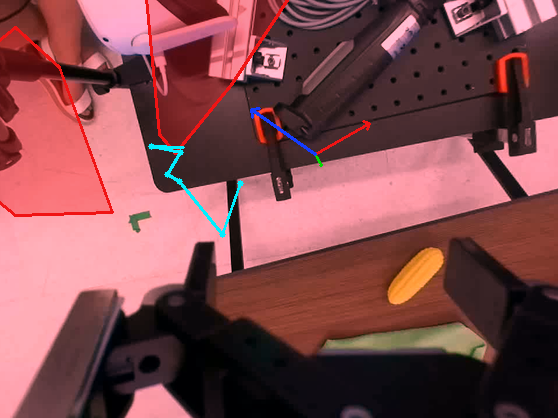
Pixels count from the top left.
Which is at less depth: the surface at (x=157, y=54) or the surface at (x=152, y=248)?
surface at (x=157, y=54)
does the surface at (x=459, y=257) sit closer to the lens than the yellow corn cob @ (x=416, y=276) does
yes
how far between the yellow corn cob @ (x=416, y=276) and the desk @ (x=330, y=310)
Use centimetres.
12.9
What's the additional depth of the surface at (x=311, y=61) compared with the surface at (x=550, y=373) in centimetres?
43.2
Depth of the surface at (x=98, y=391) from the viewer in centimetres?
8.4
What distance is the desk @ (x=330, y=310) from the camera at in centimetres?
62.0
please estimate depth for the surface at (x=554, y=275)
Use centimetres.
60.5
